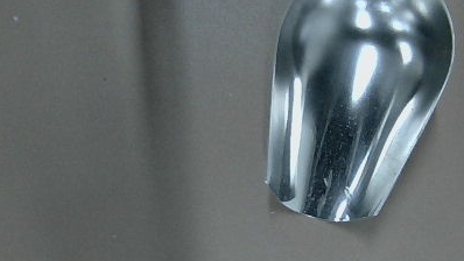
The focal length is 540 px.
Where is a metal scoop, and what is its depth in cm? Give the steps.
Pixel: (363, 64)
Edges: (276, 59), (444, 83)
Span in pixels = sqrt((444 - 276)**2 + (83 - 59)**2) = 170 px
True span ~ 9.4 cm
Distance = focal length * true span / span in pixels = 540 * 9.4 / 170 = 29.9 cm
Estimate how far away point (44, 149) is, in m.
0.33
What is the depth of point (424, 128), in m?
0.34
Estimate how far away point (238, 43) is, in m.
0.33
